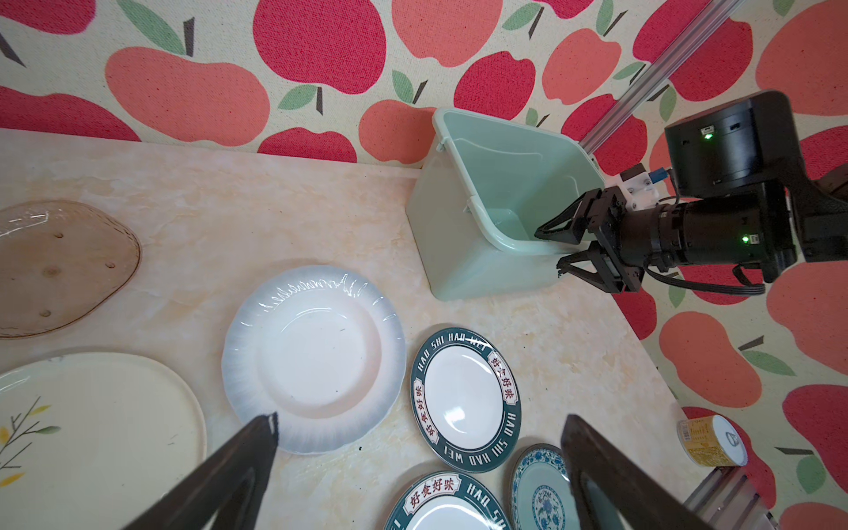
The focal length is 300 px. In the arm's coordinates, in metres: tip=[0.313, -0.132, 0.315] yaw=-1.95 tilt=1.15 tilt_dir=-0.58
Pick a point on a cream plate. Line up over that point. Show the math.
Cream plate: at (92, 422)
Going straight down, the gripper lands at: (307, 474)
Gap right in the image ~ -0.200 m
Gap up in the image ~ 0.034 m
Image right, in the arm's axes = (cos(yaw), sin(yaw)) = (cos(-1.95), sin(-1.95)) = (-0.370, -0.929)
Image up, in the arm's axes = (-sin(yaw), cos(yaw)) = (0.929, -0.370)
Move = gap right * image right + gap up * image up = -0.200 * (-0.370, -0.929) + 0.034 * (0.929, -0.370) = (0.106, 0.173) m
Goal = tip + move = (0.313, -0.132) + (0.106, 0.173) = (0.419, 0.041) m
Distance to move = sqrt(0.106**2 + 0.173**2) = 0.203 m
Lined up before the move (within 0.02 m)? 0.203 >= 0.02, so no
